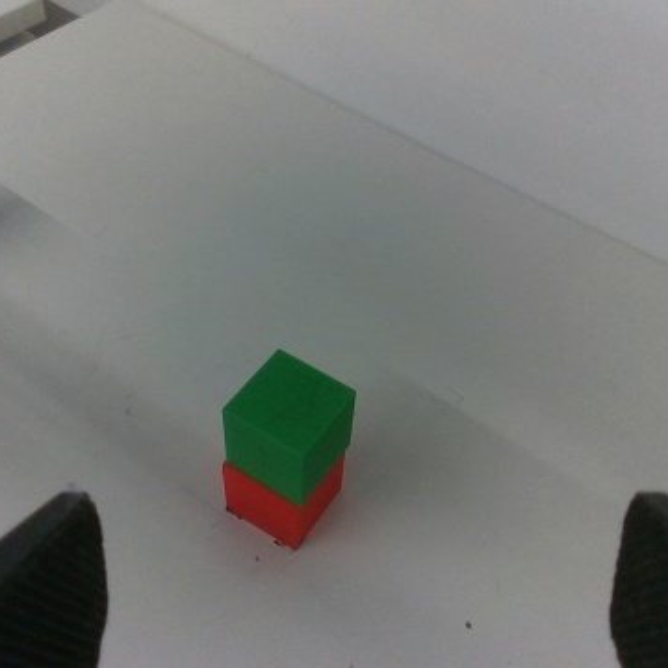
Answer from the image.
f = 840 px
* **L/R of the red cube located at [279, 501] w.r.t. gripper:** left
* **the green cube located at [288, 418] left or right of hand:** left
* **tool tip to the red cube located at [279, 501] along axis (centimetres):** 28.7
